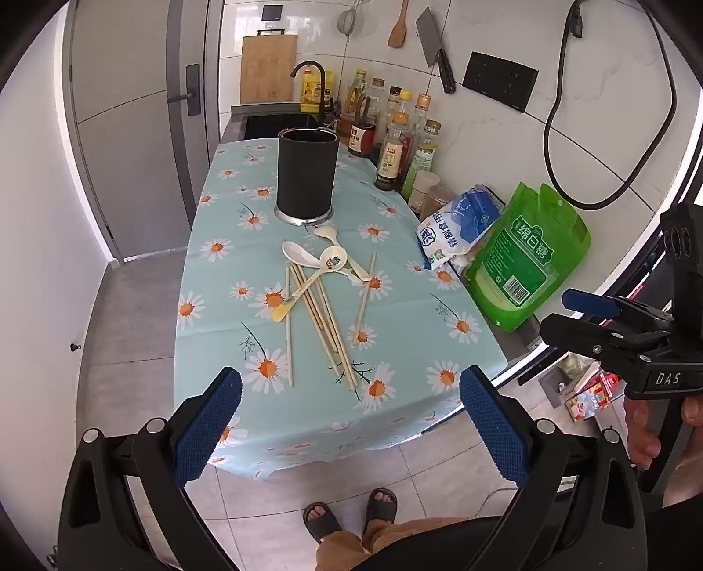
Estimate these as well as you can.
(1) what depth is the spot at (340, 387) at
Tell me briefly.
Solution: The spot at (340, 387) sits about 12 inches away.
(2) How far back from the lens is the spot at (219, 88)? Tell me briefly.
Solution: 35 inches, roughly.
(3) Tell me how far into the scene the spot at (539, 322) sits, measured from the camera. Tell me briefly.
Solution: Approximately 15 inches.
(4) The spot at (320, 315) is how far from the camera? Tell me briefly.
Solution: Close to 15 inches.
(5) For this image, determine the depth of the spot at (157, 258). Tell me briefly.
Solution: I'd say 59 inches.
